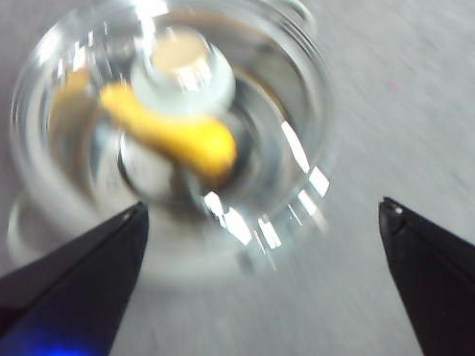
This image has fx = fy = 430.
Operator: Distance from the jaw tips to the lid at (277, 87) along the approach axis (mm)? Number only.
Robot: 294
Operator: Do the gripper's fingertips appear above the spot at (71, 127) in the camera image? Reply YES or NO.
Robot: NO
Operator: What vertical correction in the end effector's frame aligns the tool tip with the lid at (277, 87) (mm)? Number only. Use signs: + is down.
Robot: 41
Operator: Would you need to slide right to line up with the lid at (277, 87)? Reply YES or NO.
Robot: YES
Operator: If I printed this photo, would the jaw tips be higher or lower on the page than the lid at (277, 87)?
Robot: lower
